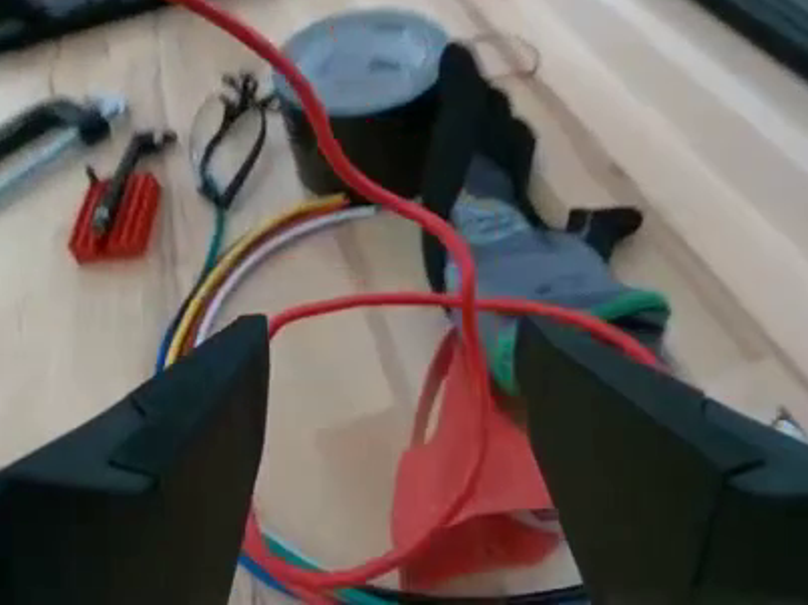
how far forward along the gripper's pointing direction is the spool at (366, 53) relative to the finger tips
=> 13.1 in
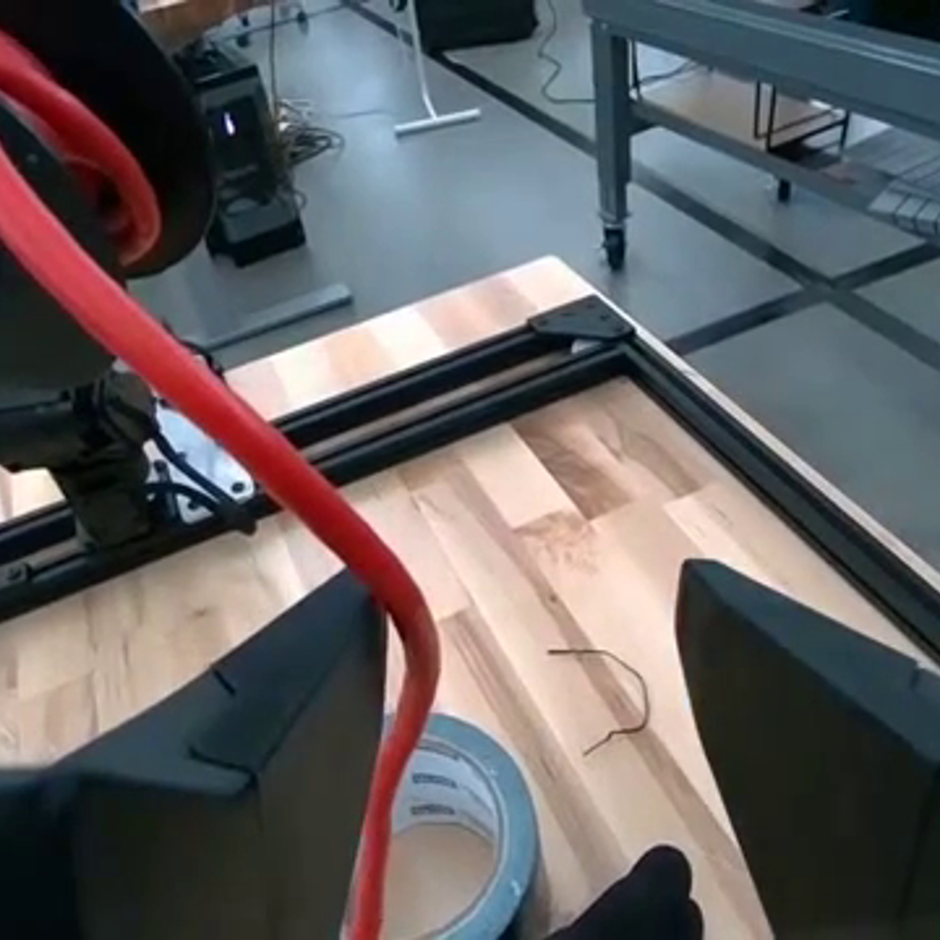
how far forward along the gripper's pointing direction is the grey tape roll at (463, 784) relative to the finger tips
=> 7.5 in
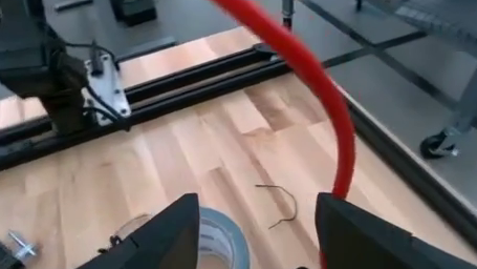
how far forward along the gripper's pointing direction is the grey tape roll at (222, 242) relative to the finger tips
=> 7.1 in
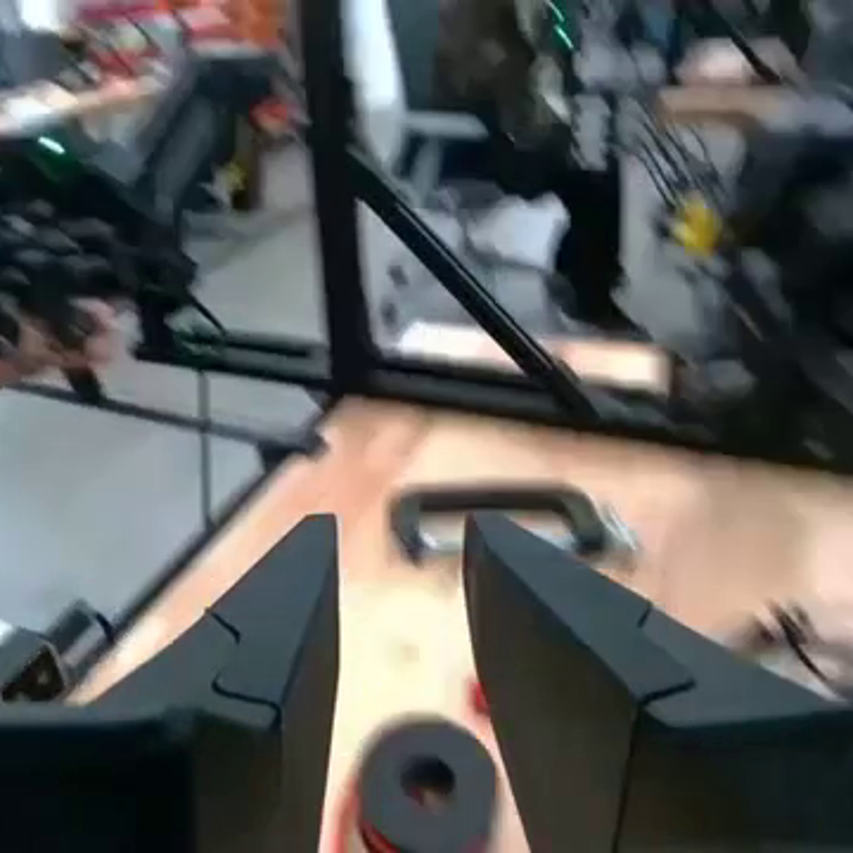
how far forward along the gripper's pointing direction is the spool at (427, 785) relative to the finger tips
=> 7.2 in
